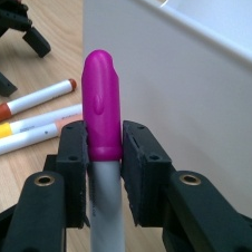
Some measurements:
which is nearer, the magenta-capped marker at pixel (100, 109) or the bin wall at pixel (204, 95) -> The magenta-capped marker is in front.
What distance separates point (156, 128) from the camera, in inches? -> That's 7.1in.
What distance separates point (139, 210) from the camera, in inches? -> About 3.2in.
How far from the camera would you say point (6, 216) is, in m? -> About 0.062m from the camera.
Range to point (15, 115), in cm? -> Close to 25.6cm.
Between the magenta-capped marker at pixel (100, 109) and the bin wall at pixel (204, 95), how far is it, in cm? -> Close to 5.7cm.
